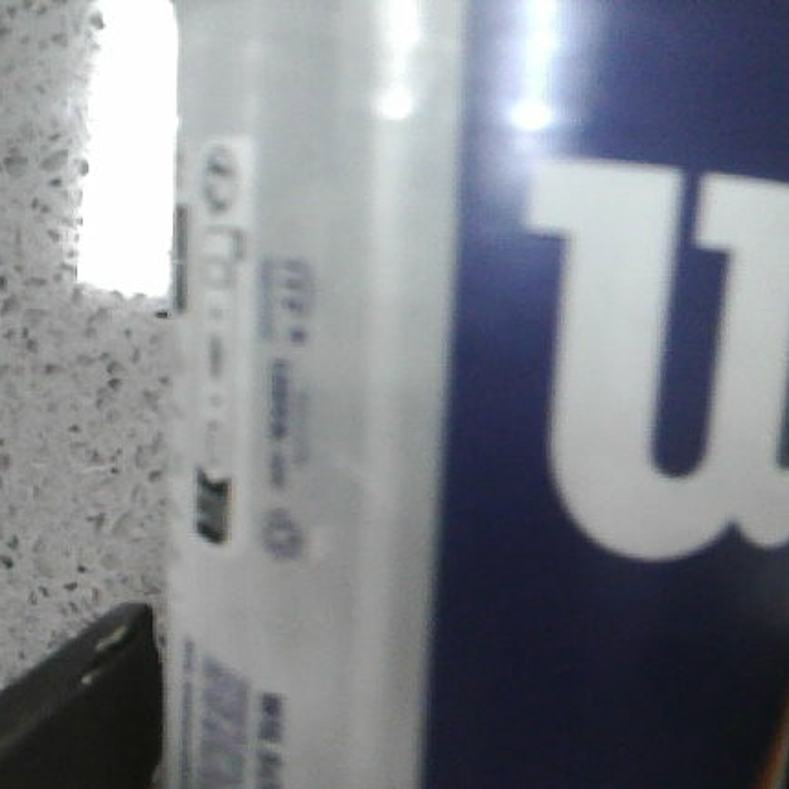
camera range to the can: 0.068 m
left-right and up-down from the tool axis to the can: Right by 0.001 m / up by 0.044 m
